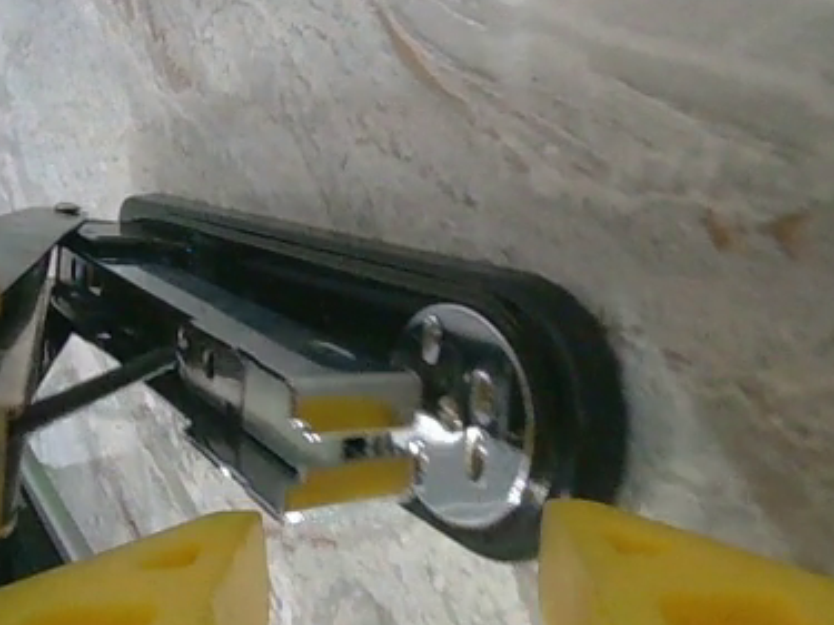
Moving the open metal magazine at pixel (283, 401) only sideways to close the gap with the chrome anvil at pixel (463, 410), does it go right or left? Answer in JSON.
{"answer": "right"}
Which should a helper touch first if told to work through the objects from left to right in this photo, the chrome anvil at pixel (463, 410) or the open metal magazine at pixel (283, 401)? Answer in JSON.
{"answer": "the open metal magazine"}
